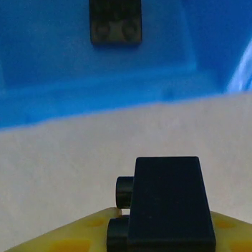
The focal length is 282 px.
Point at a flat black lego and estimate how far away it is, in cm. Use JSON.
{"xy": [115, 16], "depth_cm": 17.2}
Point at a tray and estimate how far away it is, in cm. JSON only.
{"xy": [219, 10], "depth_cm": 13.6}
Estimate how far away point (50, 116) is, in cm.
14.2
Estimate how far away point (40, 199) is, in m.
0.195
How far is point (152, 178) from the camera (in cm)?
8.2
